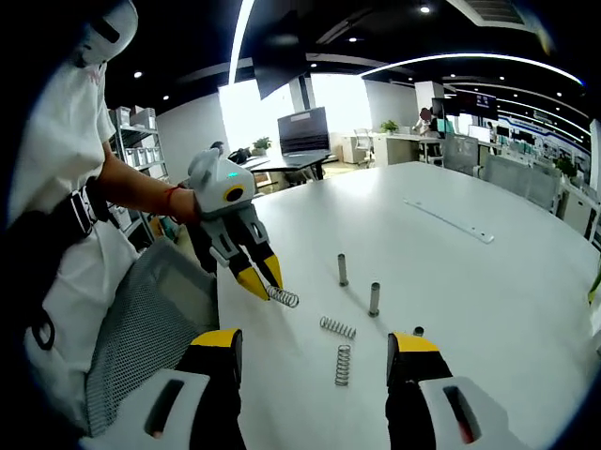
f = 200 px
Which of these two is further from the camera: pixel (207, 191), pixel (346, 85)? Answer in a sentence. Answer: I think pixel (346, 85).
How far is pixel (344, 143) from me, looking through this camera, in meters? Tell me briefly. Answer: Close to 4.44 metres.
Range to pixel (228, 210), in meters? Answer in a sentence. Answer: It's about 0.25 metres away.
Estimate the real-world distance between pixel (346, 85) and pixel (187, 217). Measure in meters. Tell me briefly. Answer: Close to 5.36 metres.
In this picture, how far from the camera is pixel (187, 217), in meters? Tell me briefly. Answer: 0.24 metres, roughly.
distance camera pixel (174, 110)
Measure in meters. Tell me briefly. Answer: Roughly 2.73 metres from the viewpoint.
